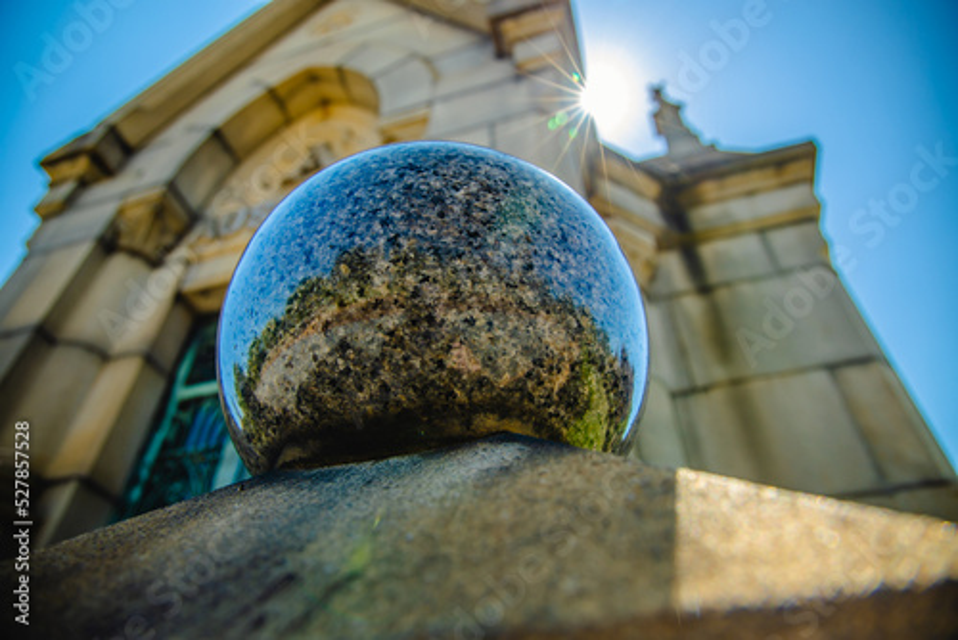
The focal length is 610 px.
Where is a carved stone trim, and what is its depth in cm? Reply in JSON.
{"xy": [152, 225], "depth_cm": 300.5}
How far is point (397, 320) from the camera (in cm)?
107.8
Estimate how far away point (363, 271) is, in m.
1.10
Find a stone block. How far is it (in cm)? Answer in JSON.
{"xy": [780, 434], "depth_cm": 209.9}
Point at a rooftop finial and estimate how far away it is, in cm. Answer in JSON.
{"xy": [673, 125], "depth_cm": 368.3}
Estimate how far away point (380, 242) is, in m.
1.11
